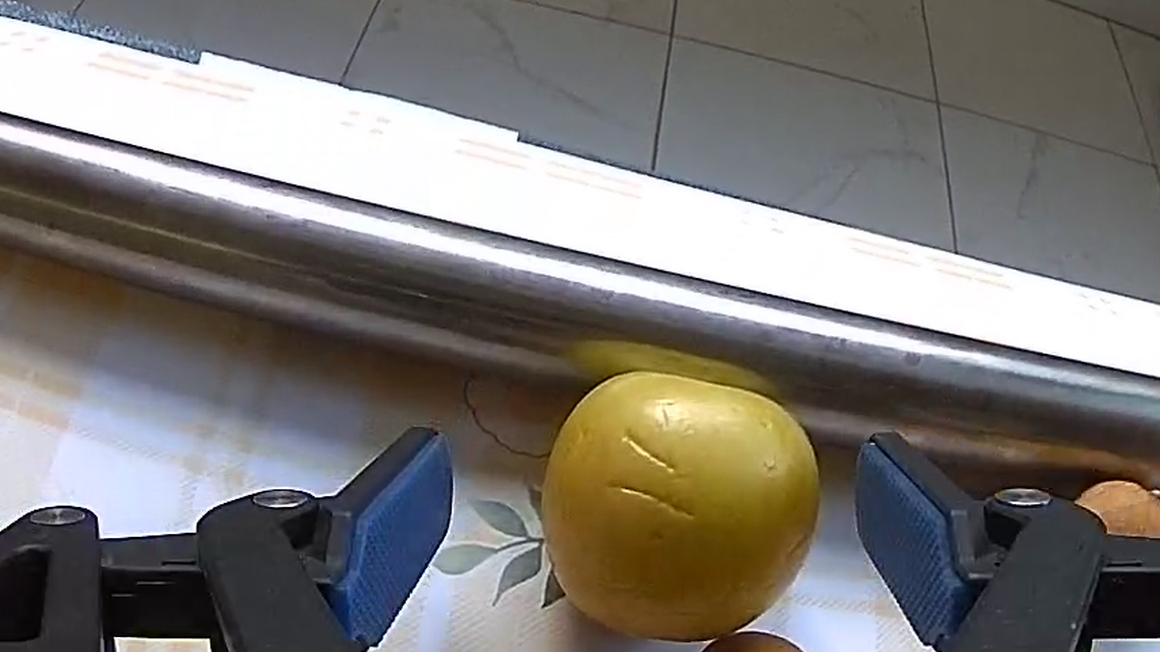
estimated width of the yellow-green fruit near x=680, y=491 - 4.3 cm.
